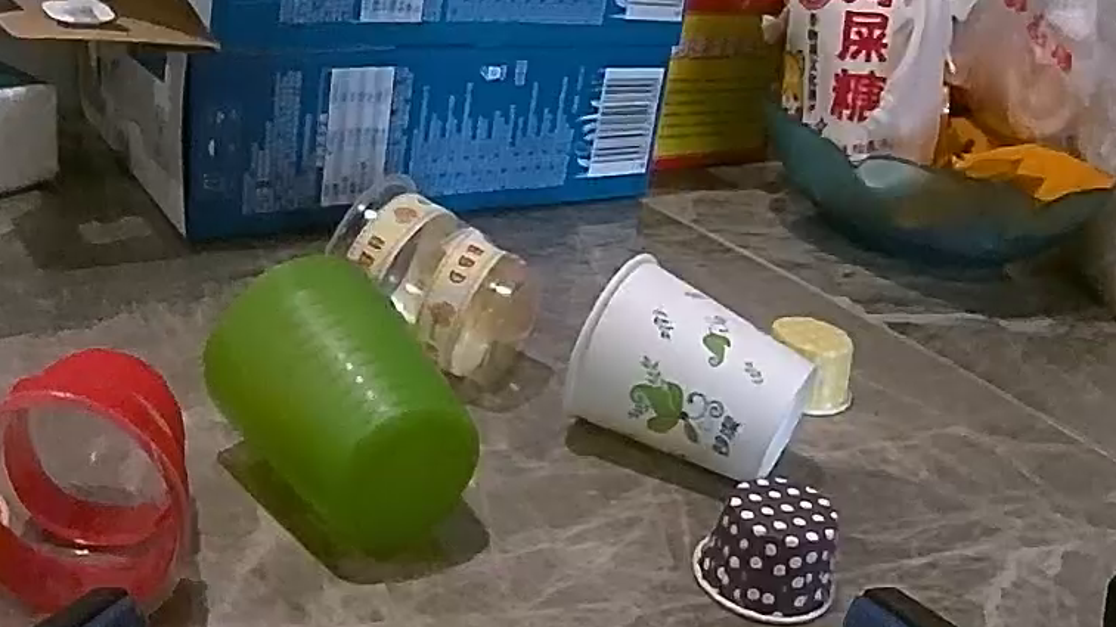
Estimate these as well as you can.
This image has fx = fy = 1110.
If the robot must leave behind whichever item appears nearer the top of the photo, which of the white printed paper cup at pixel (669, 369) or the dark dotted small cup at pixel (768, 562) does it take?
the dark dotted small cup
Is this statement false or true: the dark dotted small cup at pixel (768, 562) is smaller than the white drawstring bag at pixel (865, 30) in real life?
true
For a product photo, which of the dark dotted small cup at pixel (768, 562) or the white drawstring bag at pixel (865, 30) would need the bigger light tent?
the white drawstring bag
